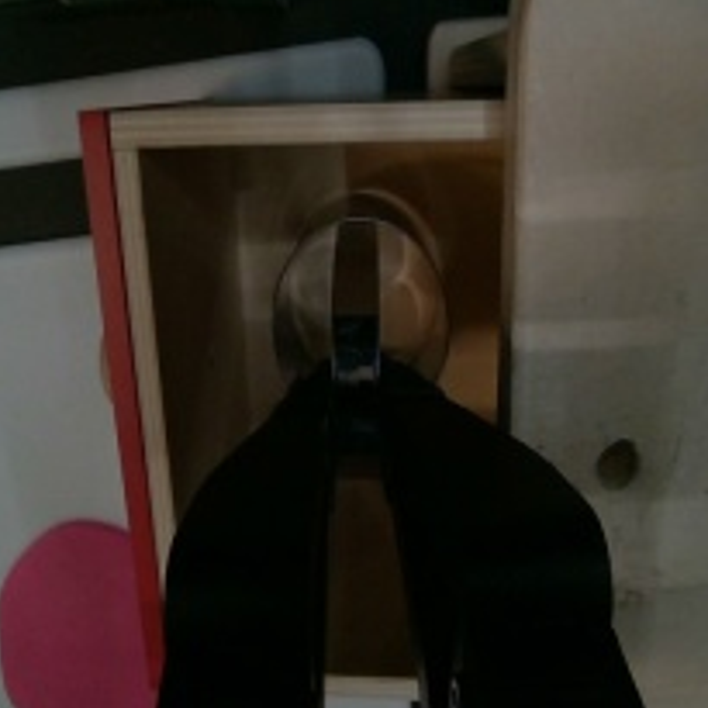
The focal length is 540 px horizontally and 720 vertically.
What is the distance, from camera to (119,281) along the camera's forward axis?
121mm

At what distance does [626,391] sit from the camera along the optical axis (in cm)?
11.8

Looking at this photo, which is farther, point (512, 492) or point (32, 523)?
point (32, 523)

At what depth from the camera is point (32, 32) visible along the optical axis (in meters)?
0.189

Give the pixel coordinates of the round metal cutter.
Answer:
(364, 278)

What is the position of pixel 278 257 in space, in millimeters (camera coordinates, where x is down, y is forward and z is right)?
(-28, 206, -29)

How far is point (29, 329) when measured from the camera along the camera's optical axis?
216 mm

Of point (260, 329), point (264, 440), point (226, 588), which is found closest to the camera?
point (226, 588)

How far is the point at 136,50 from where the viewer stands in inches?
7.59

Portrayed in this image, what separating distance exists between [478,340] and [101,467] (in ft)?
0.547

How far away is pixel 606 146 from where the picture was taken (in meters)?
0.108

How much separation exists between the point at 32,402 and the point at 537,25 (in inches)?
8.69

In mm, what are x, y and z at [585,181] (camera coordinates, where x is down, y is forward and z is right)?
(-26, 109, 46)

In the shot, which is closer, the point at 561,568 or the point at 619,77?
the point at 561,568

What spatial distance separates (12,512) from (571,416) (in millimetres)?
238

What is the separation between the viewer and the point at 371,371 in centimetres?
11.6

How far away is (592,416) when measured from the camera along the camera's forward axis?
11.9 centimetres

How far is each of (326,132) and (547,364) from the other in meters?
0.061
